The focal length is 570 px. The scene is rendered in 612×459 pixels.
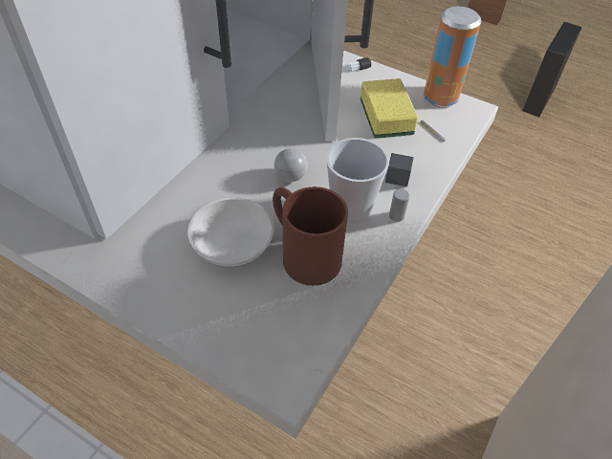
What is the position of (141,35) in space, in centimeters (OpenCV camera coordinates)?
(-16.6, -19.5, 57.6)

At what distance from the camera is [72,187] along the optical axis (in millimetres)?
608

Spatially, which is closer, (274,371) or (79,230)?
(274,371)

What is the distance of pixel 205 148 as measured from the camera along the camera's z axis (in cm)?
77.1

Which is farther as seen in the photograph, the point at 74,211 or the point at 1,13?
the point at 74,211

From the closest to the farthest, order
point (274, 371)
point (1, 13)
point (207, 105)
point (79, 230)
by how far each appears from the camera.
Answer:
1. point (1, 13)
2. point (274, 371)
3. point (79, 230)
4. point (207, 105)

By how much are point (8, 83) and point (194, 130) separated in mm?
243

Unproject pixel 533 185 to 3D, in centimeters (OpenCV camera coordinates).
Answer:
(78.0, -14.9, 196.8)

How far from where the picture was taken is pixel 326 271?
2.046ft

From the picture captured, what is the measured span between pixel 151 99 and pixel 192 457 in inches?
39.65

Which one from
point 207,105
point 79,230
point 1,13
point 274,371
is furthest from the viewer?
point 207,105

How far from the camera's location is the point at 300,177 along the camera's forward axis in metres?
0.724

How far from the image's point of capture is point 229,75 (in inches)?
34.10

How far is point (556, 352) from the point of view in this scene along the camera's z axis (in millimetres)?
1068

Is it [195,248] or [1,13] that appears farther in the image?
[195,248]

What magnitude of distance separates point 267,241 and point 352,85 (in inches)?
13.38

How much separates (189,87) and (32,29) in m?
0.232

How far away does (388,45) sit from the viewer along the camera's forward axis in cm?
248.8

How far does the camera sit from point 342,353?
1.933ft

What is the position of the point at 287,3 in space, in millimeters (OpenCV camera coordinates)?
(-30, -358, 907)

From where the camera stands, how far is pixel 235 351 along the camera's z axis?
1.923 feet

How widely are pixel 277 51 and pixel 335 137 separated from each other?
0.218 meters

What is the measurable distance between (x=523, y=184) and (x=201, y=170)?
1.512 m
